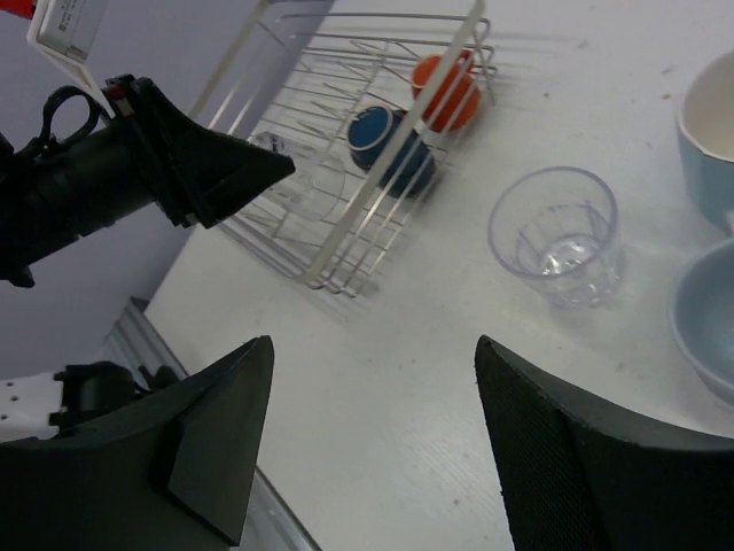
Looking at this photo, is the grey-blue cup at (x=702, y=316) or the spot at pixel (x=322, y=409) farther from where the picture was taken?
the spot at pixel (x=322, y=409)
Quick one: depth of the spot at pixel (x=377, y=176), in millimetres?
384 mm
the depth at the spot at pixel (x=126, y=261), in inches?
28.8 in
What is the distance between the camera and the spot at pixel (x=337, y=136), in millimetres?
586 mm
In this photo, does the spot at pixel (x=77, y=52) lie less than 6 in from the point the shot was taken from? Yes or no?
no
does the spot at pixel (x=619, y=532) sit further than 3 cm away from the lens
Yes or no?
yes
